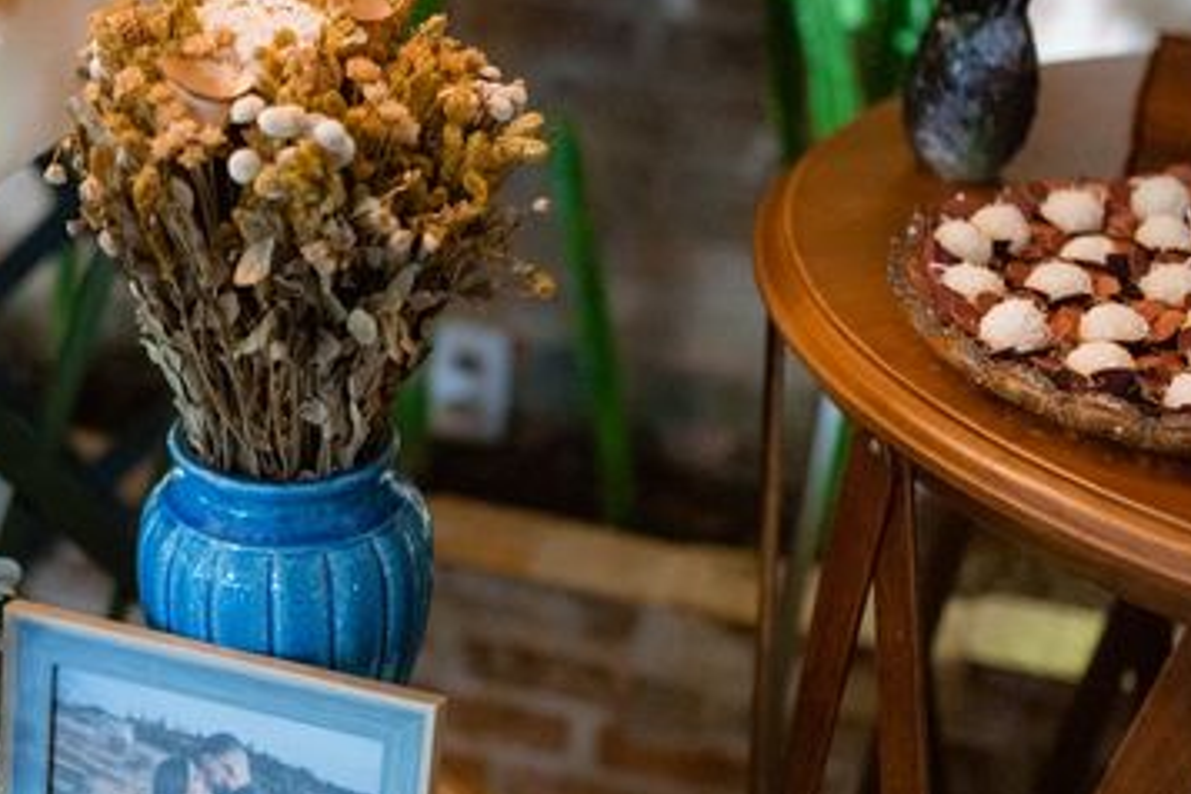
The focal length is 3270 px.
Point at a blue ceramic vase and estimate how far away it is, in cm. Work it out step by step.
Location: (291, 565)
Edge pixels: (141, 538), (428, 588)
Size in the image = √((428 - 141)² + (588 - 538)²) = 291 px
Actual size ≈ 15.7 cm
Distance from the camera = focal length × actual size / size in the image = 3270 × 15.7 / 291 = 176.4 cm
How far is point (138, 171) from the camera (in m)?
1.639
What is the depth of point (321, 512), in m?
1.743
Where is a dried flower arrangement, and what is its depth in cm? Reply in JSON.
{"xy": [295, 198], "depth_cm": 158.9}
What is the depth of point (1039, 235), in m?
1.886
